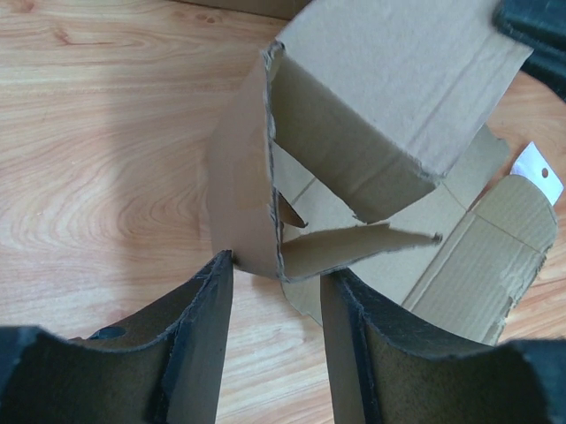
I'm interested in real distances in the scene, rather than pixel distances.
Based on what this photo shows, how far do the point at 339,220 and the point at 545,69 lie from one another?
13.3 cm

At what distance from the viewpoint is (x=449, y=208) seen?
0.877 feet

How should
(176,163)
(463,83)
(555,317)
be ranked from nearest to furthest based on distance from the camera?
1. (463,83)
2. (176,163)
3. (555,317)

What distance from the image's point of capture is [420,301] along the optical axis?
9.90 inches

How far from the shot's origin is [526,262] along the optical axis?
280 mm

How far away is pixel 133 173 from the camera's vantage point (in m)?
0.191

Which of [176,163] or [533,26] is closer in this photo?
[533,26]

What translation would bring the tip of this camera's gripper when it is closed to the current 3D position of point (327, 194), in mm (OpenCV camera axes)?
(30, -29, 83)

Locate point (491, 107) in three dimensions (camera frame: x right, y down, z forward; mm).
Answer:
(61, -31, 112)

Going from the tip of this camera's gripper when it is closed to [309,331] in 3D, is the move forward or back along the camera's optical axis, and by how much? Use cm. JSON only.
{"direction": "forward", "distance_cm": 7.3}

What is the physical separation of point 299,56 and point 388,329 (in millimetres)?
76

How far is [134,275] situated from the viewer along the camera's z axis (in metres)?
0.189

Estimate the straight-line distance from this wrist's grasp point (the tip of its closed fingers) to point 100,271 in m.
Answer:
0.093

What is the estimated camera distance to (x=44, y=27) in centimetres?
18.0

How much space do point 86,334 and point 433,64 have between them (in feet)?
0.604

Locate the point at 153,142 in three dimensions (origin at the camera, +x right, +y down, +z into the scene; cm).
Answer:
(-6.7, -3.6, 19.6)

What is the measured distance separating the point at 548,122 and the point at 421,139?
0.921 feet

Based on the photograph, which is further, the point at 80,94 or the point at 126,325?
the point at 80,94

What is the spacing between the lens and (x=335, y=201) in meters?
0.234

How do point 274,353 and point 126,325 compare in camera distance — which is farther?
point 274,353

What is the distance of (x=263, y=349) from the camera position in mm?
212

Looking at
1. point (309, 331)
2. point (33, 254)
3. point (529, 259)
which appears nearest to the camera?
point (33, 254)

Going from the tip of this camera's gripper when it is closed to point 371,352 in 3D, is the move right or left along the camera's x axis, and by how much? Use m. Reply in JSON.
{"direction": "right", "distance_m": 0.019}

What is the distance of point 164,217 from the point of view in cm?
19.6

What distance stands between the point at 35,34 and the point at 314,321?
0.206 m

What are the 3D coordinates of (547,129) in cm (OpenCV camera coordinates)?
(21.7, -6.8, 31.4)

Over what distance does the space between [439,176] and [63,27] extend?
187 mm
